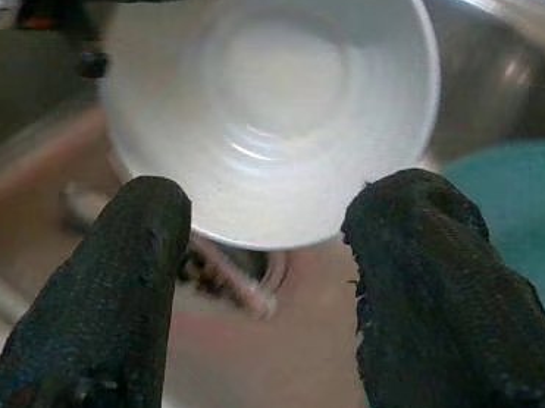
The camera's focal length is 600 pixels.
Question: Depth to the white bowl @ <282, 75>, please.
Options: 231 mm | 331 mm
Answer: 331 mm

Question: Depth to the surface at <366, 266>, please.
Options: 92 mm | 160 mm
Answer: 92 mm

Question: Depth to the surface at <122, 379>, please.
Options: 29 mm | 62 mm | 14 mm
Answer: 62 mm

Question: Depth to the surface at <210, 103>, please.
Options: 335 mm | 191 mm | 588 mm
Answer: 335 mm

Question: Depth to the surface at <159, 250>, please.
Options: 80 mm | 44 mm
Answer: 80 mm

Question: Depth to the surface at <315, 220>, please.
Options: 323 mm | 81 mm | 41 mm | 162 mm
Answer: 323 mm

